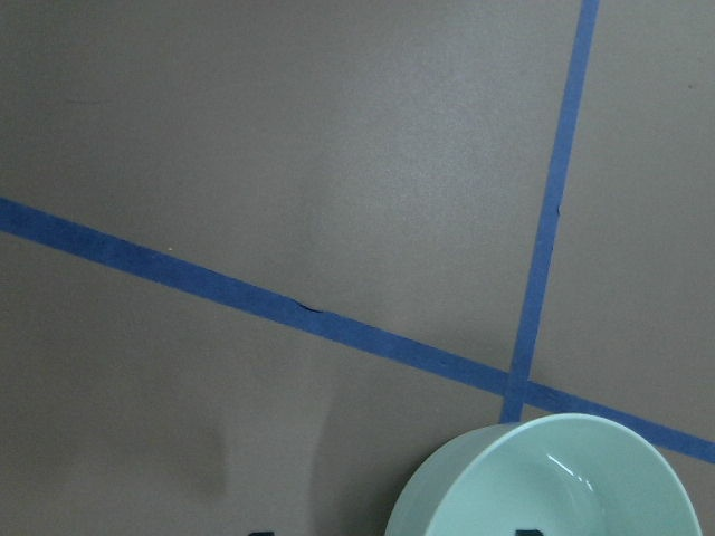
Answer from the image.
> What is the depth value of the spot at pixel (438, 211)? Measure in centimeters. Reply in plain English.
The spot at pixel (438, 211) appears at a camera distance of 21.4 cm.
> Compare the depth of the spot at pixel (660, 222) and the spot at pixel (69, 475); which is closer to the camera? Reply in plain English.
In this photo, of the spot at pixel (660, 222) and the spot at pixel (69, 475), the one closer to the camera is the spot at pixel (69, 475).
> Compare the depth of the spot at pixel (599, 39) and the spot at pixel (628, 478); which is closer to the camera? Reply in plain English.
For the spot at pixel (599, 39) versus the spot at pixel (628, 478), closer to the camera is the spot at pixel (628, 478).
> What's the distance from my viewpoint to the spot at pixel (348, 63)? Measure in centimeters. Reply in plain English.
The picture puts the spot at pixel (348, 63) at a depth of 20.8 cm.
